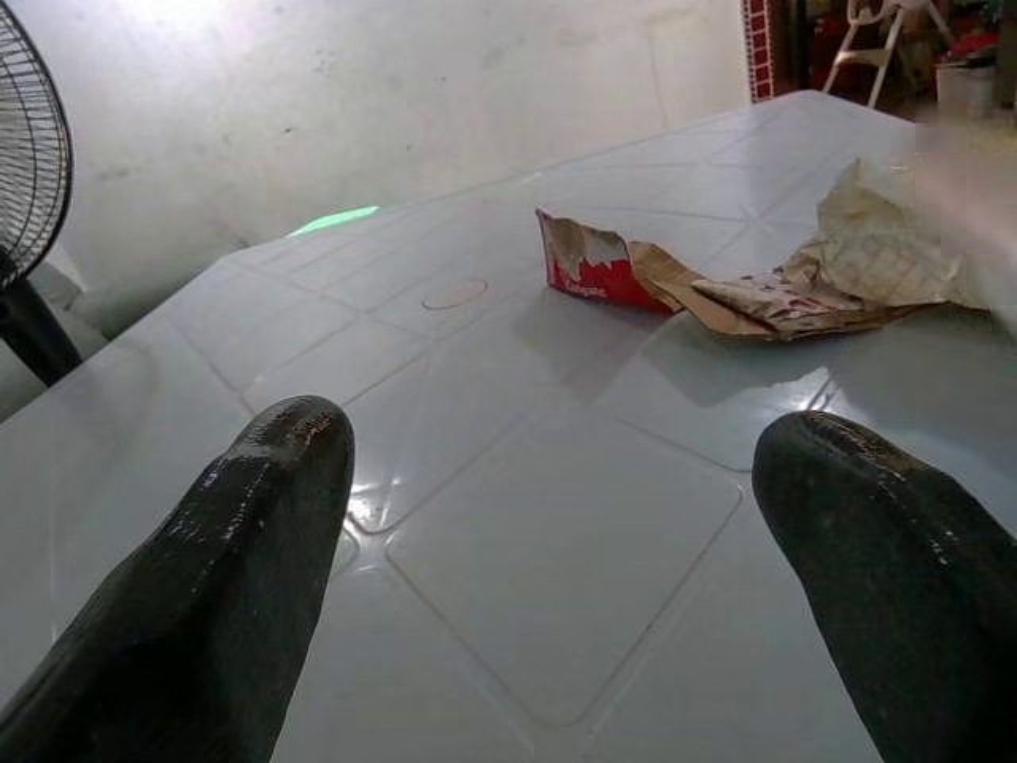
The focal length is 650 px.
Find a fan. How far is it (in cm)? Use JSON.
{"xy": [34, 126], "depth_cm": 66.8}
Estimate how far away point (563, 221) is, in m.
0.381
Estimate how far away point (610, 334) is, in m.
0.348
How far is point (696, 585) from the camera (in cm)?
18.8
